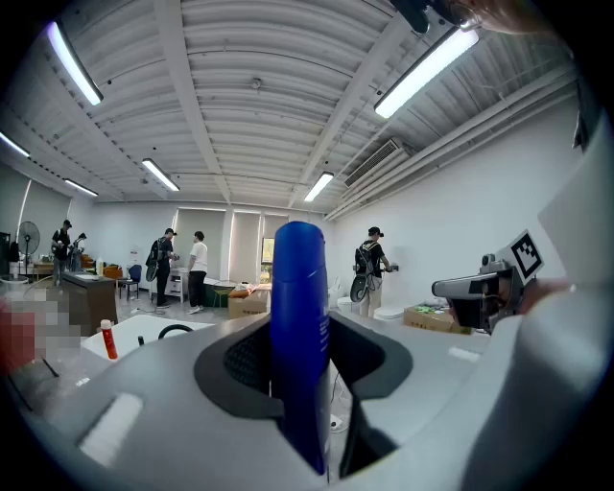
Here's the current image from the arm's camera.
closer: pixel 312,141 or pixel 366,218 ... Pixel 312,141
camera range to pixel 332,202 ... 14.1 ft
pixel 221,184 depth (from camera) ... 9.4 ft
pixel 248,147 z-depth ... 6.7 ft
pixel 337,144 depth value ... 6.5 ft
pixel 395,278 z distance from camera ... 8.2 ft
